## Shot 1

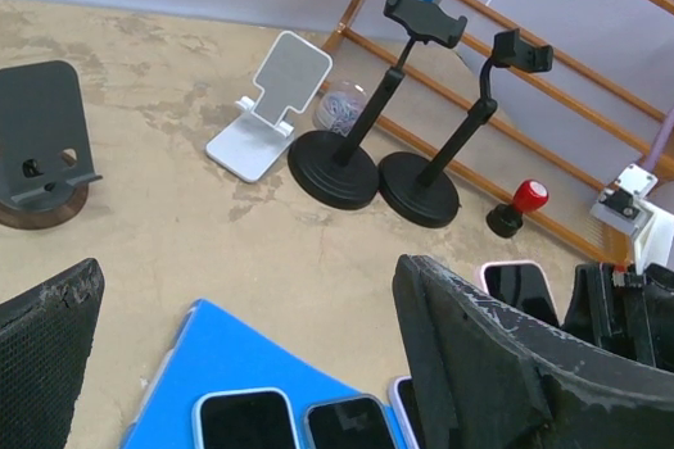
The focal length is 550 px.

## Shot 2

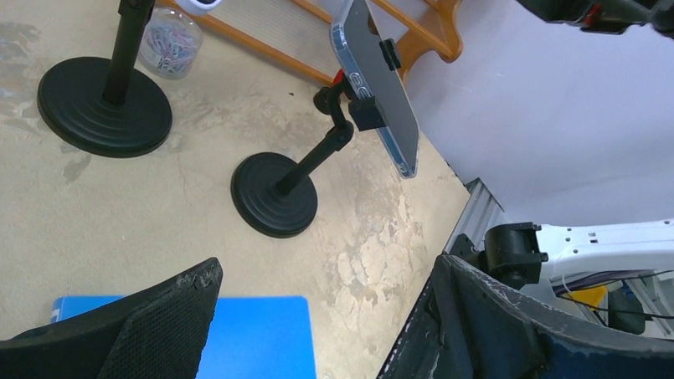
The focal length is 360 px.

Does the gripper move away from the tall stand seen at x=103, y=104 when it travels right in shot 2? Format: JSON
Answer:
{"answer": true}
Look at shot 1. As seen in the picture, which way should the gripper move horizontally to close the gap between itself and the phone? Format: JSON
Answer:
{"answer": "left"}
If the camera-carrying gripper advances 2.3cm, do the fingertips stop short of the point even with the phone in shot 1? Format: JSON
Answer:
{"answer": true}
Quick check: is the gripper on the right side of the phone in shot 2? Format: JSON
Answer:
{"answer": false}
